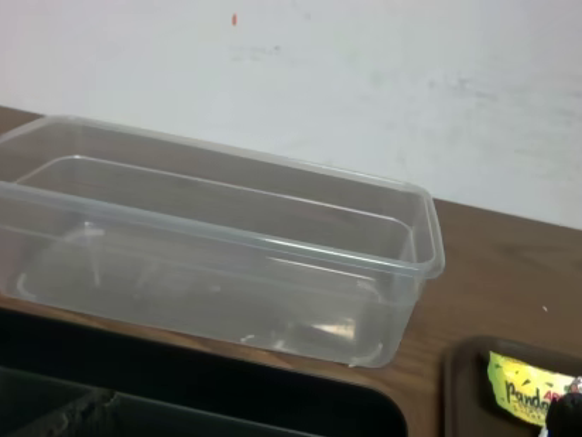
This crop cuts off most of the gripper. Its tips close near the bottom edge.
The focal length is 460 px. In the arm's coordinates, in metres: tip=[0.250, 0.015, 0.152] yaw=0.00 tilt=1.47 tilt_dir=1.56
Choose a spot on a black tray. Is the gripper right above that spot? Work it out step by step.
Black tray: pixel (253, 436)
Going straight down, the gripper lands: below the picture
Error right in the picture ~ -0.019 m
Error up in the picture ~ 0.108 m
Picture right, in the arm's axes = (cos(yaw), sin(yaw)) = (cos(0.00), sin(0.00)) = (1.000, 0.000)
Picture up, in the arm's axes = (-sin(yaw), cos(yaw)) = (0.000, 1.000)
Move = error right * picture right + error up * picture up = -0.019 * (1.000, 0.000) + 0.108 * (0.000, 1.000) = (-0.019, 0.108) m
Goal = tip + move = (0.250, 0.015) + (-0.019, 0.108) = (0.231, 0.123) m
Distance to move = sqrt((-0.019)**2 + 0.108**2) = 0.110 m
Lined up (within 0.02 m)? 0.110 >= 0.02, so no
